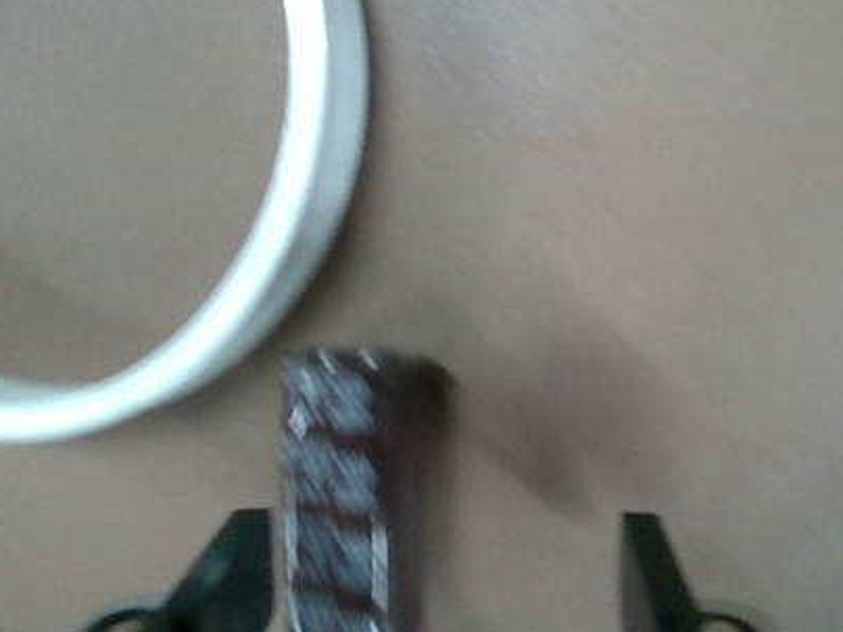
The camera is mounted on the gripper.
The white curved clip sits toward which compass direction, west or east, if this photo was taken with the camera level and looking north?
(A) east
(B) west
B
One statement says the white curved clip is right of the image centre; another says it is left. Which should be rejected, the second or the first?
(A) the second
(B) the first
B
